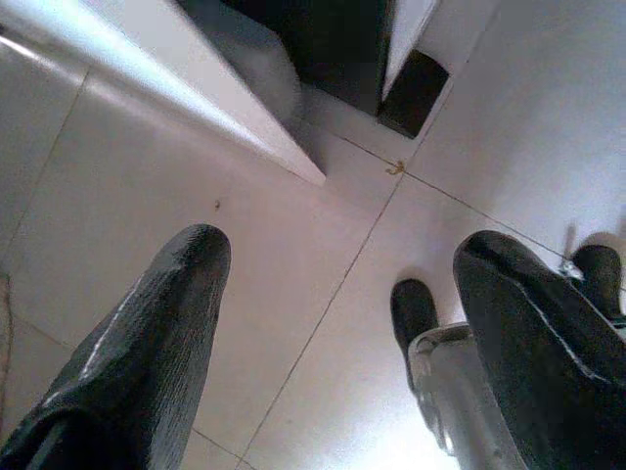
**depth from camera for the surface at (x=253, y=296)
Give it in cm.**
Maybe 67 cm.

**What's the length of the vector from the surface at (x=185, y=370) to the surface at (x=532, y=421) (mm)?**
Approximately 63 mm.

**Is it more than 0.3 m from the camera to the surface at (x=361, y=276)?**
yep

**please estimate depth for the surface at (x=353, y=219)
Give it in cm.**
I'd say 65 cm.

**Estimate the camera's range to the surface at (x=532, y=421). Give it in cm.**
It's 7 cm away.

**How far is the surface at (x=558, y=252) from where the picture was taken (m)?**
Depth: 0.61 m.

